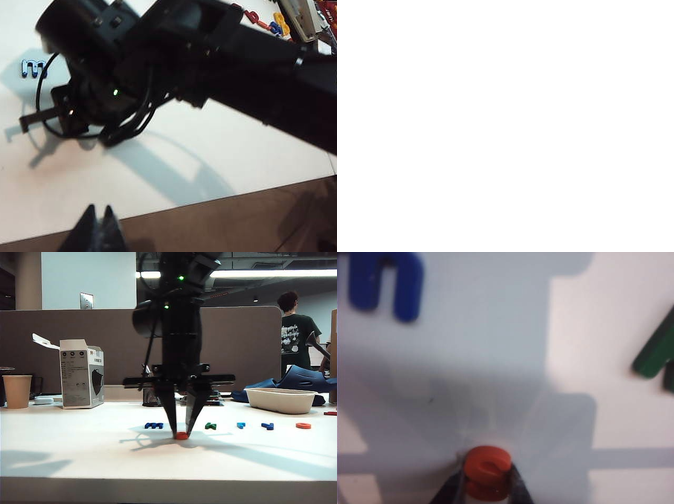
So is the blue magnet seen at 34,67 left of the fingers, or right of them?
=> Left
What's the remaining forward stroke to the blue magnet seen at 34,67?
=> 354 mm
